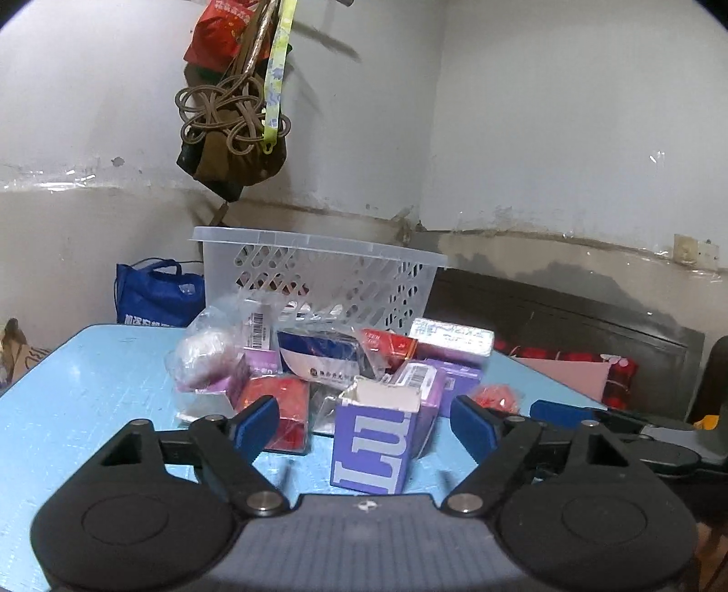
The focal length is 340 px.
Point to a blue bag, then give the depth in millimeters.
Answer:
[155, 292], 729 millimeters

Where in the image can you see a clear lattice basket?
(319, 273)

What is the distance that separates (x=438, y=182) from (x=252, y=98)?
0.932 meters

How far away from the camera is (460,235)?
4.276 feet

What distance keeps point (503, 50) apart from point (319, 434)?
5.479ft

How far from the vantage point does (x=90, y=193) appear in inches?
25.29

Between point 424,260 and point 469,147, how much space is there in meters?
1.177

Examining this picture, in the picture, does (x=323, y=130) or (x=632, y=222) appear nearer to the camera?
(x=632, y=222)

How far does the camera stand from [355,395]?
144mm

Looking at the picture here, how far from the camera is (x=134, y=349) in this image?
30.3 centimetres

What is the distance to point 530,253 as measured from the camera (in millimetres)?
1081

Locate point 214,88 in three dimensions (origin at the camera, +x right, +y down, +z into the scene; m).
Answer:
(-0.361, -0.569, 0.619)

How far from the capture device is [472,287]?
1204 mm

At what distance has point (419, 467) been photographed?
0.648 feet

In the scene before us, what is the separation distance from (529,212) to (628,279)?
1.419ft

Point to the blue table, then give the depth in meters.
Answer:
[91,387], 0.207 meters

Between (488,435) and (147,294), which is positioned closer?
(488,435)

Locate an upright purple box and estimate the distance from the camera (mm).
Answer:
(378, 451), 145 mm

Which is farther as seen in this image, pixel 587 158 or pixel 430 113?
pixel 430 113

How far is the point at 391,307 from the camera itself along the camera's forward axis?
370 mm

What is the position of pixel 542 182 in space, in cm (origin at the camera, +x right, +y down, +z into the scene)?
(64.4, -50.4, 102.4)

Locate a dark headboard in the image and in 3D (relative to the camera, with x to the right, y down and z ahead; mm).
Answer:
[569,319], at (645, -11, 923)
